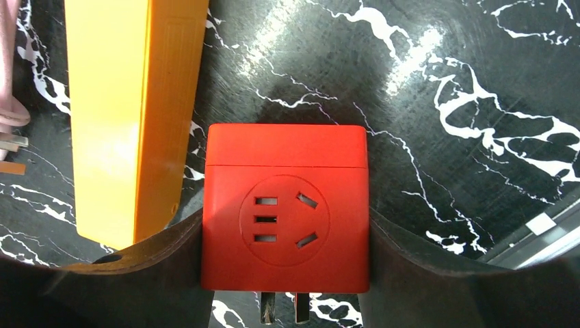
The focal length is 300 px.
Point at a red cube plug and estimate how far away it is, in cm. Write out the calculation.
Pixel: (284, 237)
Opposite edges: (284, 291), (288, 125)
Size in pixels = sqrt((288 - 284)**2 + (291 - 125)**2) = 166 px
True size ~ 5.9 cm
Distance from the camera = focal length * true size / size in pixels = 300 * 5.9 / 166 = 10.7 cm
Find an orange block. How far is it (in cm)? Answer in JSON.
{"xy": [133, 37], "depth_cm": 10.3}
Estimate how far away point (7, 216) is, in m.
0.22
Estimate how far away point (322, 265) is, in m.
0.10
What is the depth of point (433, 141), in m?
0.15
